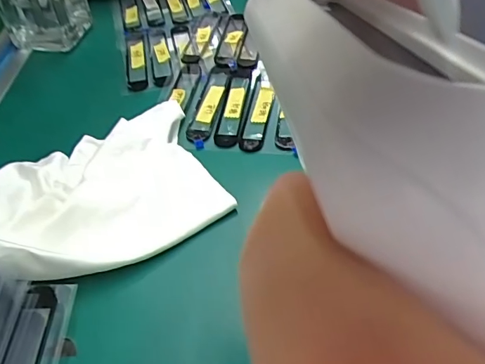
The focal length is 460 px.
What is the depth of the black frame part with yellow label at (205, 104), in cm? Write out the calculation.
Edges: (223, 68), (194, 142)
Actual size ≈ 5.4 cm
Apparent size = √((223 − 194)² + (142 − 68)²) = 79 px
Distance = focal length × actual size ÷ apparent size = 460 × 5.4 ÷ 79 = 31.4 cm
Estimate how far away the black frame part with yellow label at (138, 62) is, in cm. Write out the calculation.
Edges: (133, 34), (138, 91)
Actual size ≈ 4.4 cm
Apparent size = √((138 − 133)² + (91 − 34)²) = 57 px
Distance = focal length × actual size ÷ apparent size = 460 × 4.4 ÷ 57 = 35.5 cm
